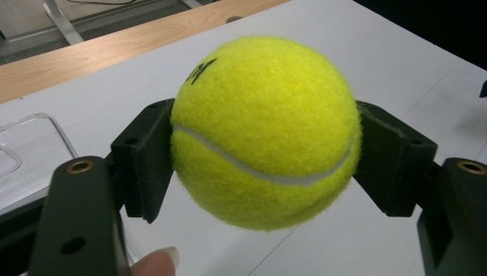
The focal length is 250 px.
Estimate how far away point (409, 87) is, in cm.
37.7
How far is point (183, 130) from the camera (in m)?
0.087
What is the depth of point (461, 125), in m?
0.343
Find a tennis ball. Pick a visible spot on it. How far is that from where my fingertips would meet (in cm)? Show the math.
Where the fingertips would meet: pixel (254, 127), depth ~ 10.8 cm
Tennis ball: pixel (265, 137), depth ~ 7.3 cm
Ahead = object depth - fingertip depth = 7.3 - 10.8 = -3.5 cm
Right of the fingertips ~ 0.2 cm
Down from the fingertips ~ 0.4 cm
Total distance = sqrt(ahead**2 + right**2 + down**2) = sqrt((-3.5)**2 + 0.2**2 + 0.4**2) = 3.5 cm
